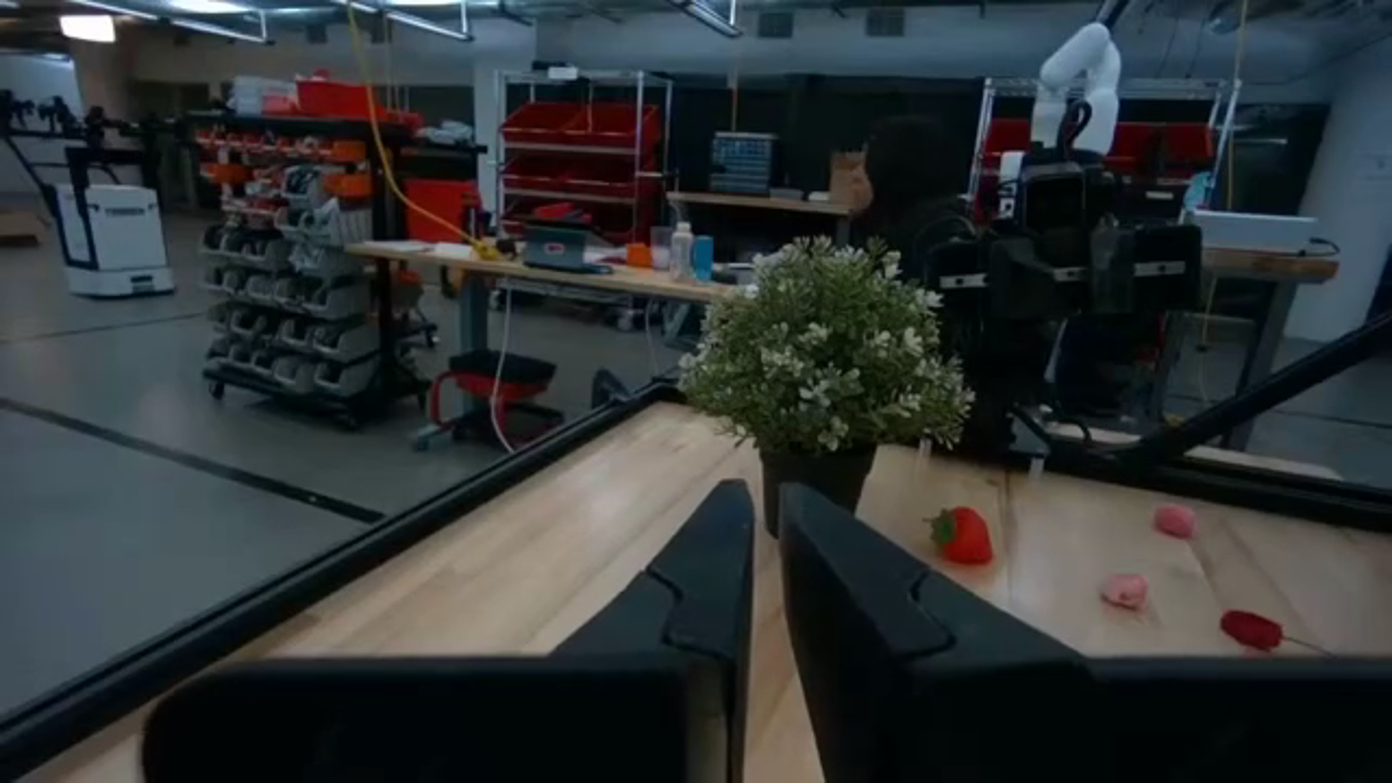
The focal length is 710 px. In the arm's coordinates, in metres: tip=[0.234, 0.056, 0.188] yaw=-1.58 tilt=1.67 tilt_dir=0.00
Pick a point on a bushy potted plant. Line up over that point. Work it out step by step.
Bushy potted plant: pixel (818, 373)
Going straight down, the gripper lands: below the image
Error right in the image ≈ 0.074 m
Error up in the image ≈ 0.368 m
Image right, in the arm's axes = (cos(yaw), sin(yaw)) = (cos(-1.58), sin(-1.58)) = (-0.009, -1.000)
Image up, in the arm's axes = (-sin(yaw), cos(yaw)) = (1.000, -0.009)
Move = error right × image right + error up × image up = 0.074 × (-0.009, -1.000) + 0.368 × (1.000, -0.009) = (0.367, -0.077) m
New position = tip + move = (0.234, 0.056) + (0.367, -0.077) = (0.601, -0.021) m
Distance to move = √(0.367² + (-0.077)²) = 0.375 m
Lined up to begin with (within 0.02 m)? 0.375 ≥ 0.02, so no
